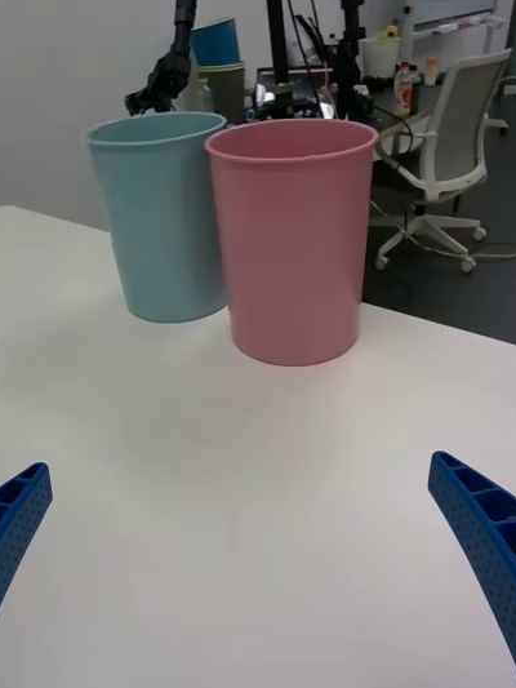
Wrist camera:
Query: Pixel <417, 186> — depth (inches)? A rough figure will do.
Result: about 90 in
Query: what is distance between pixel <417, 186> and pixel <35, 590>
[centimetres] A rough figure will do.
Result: about 230 cm
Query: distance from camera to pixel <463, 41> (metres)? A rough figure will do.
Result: about 3.90 m
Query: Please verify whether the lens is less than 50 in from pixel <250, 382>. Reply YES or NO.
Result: YES
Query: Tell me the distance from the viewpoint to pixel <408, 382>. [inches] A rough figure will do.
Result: about 20 in
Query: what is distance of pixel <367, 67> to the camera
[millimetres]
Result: about 2655 mm
